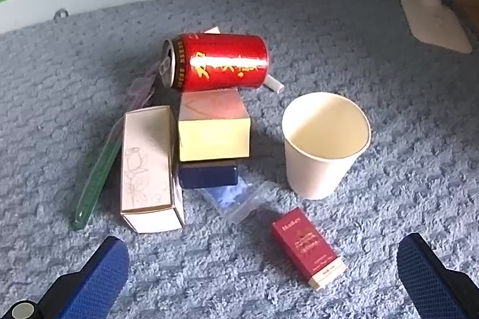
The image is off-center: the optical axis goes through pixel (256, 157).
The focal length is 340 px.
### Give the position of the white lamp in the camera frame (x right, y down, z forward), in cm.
(33.6, -23.8, 55.3)

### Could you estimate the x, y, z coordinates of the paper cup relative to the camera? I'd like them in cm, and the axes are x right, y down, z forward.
(6.1, -0.1, 33.4)

